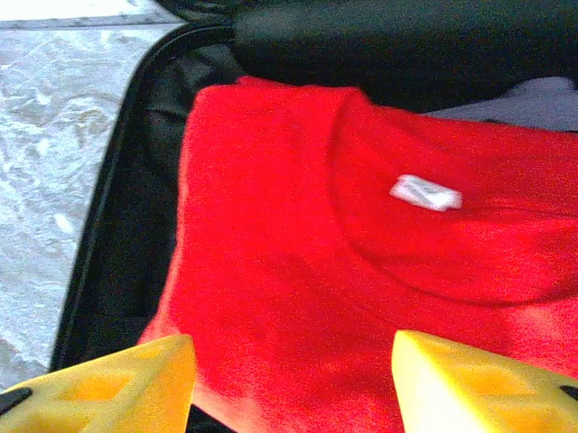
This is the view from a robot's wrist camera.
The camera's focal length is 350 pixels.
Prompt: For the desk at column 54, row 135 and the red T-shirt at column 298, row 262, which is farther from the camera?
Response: That's the desk.

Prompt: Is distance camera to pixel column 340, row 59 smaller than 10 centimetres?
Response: no

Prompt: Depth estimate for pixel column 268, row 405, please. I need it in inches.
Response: That's 6.5 inches.

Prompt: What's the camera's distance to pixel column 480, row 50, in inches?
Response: Estimated at 8.7 inches.

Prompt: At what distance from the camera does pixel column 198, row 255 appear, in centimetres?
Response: 18.6 centimetres or so.

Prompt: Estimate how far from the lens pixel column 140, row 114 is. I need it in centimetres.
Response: 25.5 centimetres from the camera.

